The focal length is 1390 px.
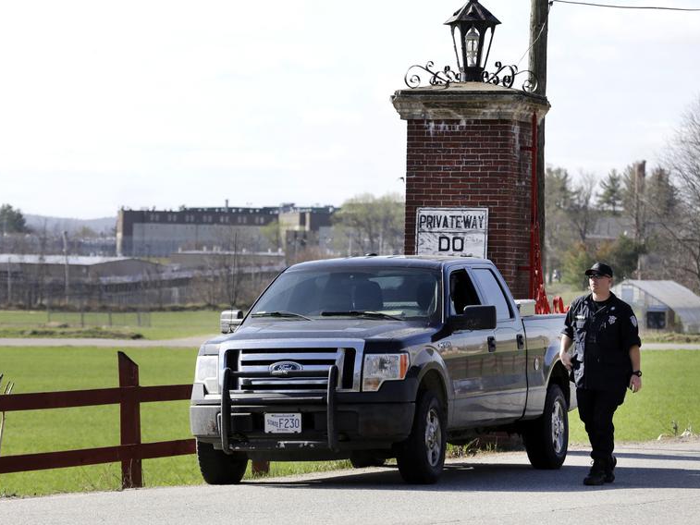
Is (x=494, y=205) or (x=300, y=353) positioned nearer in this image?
(x=300, y=353)

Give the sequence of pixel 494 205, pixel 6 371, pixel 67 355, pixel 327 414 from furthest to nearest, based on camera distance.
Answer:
pixel 67 355
pixel 6 371
pixel 494 205
pixel 327 414

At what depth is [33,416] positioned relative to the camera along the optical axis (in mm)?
36796

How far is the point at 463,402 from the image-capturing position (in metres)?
12.2

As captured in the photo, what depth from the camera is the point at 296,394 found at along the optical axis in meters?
10.9

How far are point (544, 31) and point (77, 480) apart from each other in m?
9.17

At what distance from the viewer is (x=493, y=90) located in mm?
16501

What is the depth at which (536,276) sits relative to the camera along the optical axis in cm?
1696

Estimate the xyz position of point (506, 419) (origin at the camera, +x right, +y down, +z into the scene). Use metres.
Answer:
(1.46, 1.46, 13.01)

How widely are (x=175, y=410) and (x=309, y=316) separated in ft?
86.5

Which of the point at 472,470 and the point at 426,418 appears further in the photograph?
the point at 472,470

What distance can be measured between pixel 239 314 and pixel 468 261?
2374 millimetres

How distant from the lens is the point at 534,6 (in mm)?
18781

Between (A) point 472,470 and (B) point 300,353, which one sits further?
(A) point 472,470

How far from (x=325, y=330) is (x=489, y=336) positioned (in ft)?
7.04

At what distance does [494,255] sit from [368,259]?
4223 mm

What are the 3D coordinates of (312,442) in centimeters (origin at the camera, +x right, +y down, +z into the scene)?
(-30, 140, 1087)

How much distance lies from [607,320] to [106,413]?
27253mm

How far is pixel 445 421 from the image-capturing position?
1177cm

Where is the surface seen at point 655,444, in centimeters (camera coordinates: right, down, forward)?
(381, 227, 1744)

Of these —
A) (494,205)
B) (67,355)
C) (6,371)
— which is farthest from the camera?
(67,355)

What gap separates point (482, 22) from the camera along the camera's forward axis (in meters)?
17.5

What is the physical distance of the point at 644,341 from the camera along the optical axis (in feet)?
204
